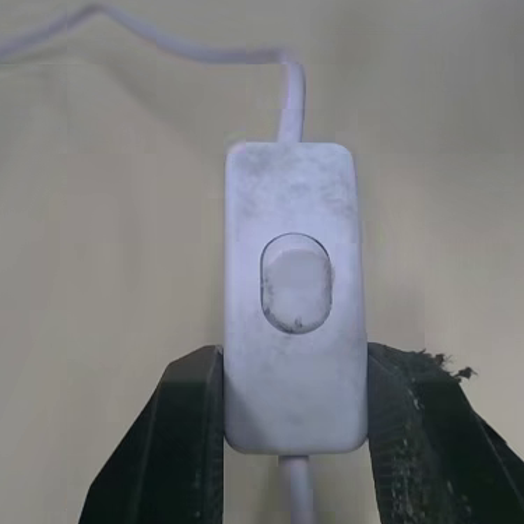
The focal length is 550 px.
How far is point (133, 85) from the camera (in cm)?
26.0
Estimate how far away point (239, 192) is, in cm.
10.0
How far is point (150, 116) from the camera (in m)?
0.243
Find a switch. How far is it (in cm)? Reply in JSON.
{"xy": [294, 326], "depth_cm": 9.3}
